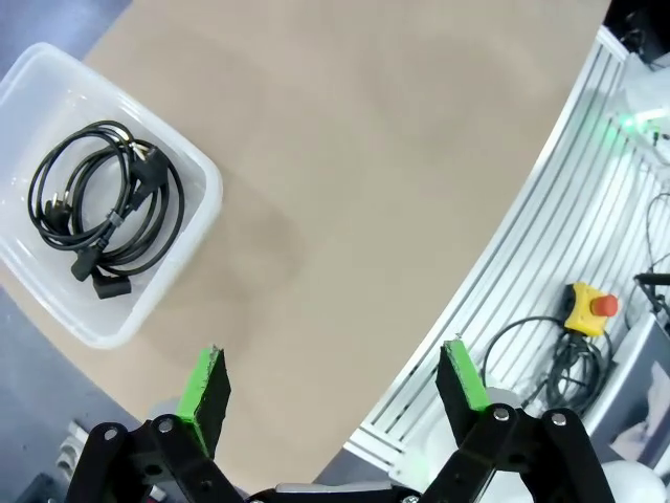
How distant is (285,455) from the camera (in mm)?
423

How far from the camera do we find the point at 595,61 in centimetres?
60.7

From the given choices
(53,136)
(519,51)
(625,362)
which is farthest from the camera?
(625,362)

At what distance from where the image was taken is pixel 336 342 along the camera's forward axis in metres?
0.427

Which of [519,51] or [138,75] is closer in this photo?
[138,75]

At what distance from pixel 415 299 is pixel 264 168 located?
9.04 inches

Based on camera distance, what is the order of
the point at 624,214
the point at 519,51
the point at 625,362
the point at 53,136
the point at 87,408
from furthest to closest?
the point at 87,408
the point at 624,214
the point at 625,362
the point at 519,51
the point at 53,136

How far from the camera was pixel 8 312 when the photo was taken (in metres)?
1.228

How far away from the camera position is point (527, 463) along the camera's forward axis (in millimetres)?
88

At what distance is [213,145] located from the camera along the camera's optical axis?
0.417 metres

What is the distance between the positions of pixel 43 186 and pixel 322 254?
0.357 m

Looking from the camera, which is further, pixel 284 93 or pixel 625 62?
pixel 625 62

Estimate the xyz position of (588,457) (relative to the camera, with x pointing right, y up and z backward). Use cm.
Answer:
(6.5, -5.1, -7.1)

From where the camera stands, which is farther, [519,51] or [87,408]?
[87,408]

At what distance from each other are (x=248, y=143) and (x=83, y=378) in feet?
4.570

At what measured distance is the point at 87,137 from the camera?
0.397m

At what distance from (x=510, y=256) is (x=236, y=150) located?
0.462 metres

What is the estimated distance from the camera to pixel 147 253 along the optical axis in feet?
1.317

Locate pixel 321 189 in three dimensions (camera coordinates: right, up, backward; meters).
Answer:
(-0.014, 0.078, -0.425)

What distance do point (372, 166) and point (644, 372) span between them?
2.226 feet

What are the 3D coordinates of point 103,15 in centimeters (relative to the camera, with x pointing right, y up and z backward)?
(-106.7, 112.0, -125.9)

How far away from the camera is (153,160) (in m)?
0.350

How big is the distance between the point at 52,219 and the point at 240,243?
230 millimetres
